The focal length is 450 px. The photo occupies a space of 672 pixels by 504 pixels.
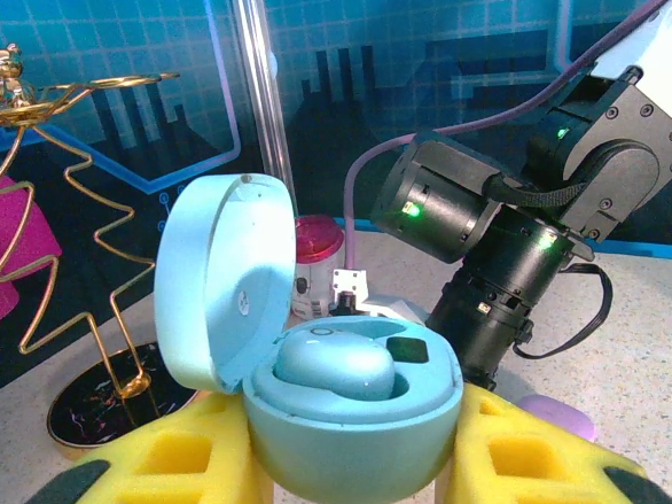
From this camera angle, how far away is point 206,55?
72.8 cm

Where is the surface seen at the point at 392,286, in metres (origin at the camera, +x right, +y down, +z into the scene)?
(0.077, 0.047, 0.607)

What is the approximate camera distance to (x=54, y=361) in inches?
21.66

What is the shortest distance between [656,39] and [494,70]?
458 millimetres

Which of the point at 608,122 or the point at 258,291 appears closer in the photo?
the point at 258,291

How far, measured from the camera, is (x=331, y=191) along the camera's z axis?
2.861 ft

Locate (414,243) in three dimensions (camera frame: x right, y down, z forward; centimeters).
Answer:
(4.9, -0.5, 28.0)

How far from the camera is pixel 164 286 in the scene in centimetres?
6.5

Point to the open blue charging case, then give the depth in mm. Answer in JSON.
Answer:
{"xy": [348, 443], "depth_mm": 65}

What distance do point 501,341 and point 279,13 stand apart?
2.290 ft

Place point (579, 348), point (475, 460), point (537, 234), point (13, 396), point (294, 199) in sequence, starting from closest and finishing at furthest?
point (475, 460) < point (537, 234) < point (579, 348) < point (13, 396) < point (294, 199)

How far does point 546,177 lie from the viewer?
0.871ft

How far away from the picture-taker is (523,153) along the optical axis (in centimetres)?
67.2

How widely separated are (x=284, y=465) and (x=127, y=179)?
64.7 cm

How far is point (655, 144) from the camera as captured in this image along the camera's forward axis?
22.9 centimetres

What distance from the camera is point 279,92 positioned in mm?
830

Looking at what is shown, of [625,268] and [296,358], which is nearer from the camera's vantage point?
[296,358]

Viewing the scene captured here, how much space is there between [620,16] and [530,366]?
0.46 metres
